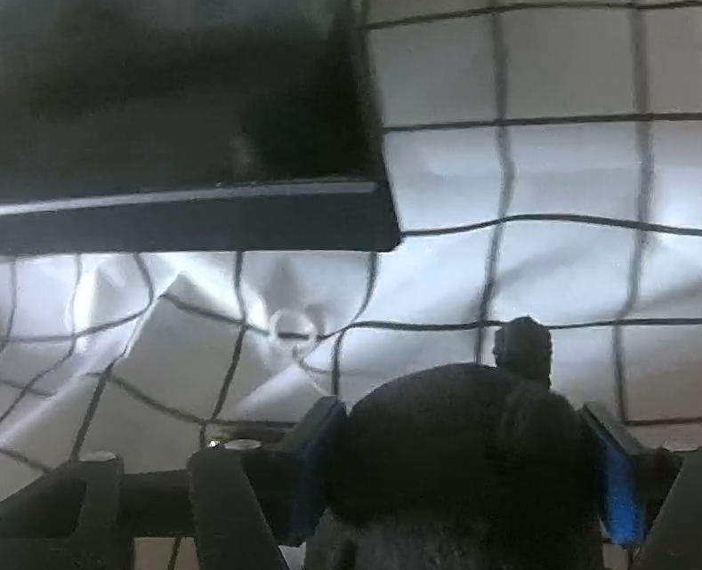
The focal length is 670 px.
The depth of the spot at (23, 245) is 184 mm.
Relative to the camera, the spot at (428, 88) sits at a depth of 224 mm.
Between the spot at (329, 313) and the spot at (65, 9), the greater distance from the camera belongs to the spot at (329, 313).
